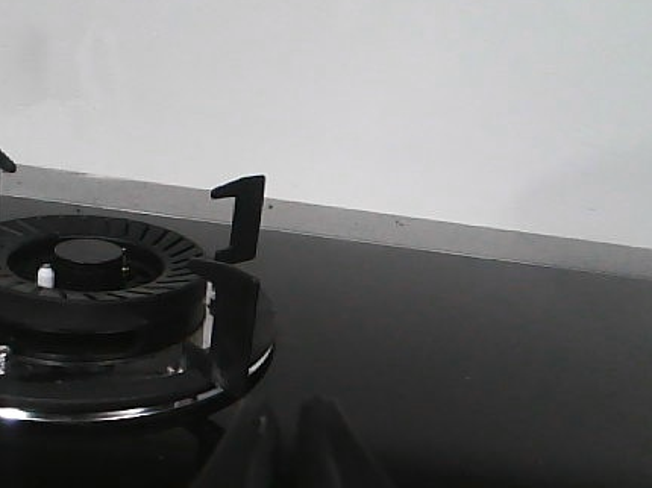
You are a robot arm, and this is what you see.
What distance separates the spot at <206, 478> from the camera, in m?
0.087
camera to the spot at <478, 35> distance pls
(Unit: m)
0.573
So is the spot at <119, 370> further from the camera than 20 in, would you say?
no
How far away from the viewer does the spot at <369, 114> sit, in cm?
58.9
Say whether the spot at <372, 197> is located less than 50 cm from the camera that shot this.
no
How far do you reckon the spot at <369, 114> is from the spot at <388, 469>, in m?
0.361
